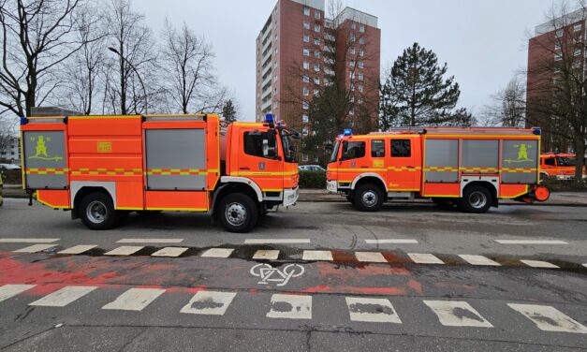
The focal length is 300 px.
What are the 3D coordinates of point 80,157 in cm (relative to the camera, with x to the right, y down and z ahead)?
(-531, -46, 750)

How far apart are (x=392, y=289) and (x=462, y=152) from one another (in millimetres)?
8056

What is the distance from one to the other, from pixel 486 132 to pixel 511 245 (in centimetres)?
529

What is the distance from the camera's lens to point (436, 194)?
10.5 meters

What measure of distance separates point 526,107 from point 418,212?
55.9 feet

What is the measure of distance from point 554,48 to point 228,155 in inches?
994

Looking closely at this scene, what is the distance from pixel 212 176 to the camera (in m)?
7.27

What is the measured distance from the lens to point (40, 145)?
764 centimetres

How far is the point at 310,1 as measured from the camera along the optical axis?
5559cm

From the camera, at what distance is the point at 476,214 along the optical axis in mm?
10305

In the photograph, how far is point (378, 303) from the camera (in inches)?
145

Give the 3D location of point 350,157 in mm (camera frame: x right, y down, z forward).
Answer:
(2063, -659, 10828)

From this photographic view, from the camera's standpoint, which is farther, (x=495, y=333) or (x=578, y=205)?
(x=578, y=205)

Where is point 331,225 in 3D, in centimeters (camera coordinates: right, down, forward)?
(108, 139, 846)

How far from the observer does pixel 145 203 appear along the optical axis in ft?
24.5

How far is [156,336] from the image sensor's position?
2.95 metres

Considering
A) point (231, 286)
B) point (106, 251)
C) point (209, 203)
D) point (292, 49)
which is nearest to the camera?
point (231, 286)

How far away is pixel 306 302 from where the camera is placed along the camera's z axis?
3680 mm

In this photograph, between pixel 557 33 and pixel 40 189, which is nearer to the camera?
pixel 40 189

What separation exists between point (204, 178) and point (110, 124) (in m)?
2.65

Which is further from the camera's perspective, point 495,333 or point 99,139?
point 99,139

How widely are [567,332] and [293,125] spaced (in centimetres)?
2478

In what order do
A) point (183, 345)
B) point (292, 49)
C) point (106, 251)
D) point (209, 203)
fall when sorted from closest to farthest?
point (183, 345) < point (106, 251) < point (209, 203) < point (292, 49)
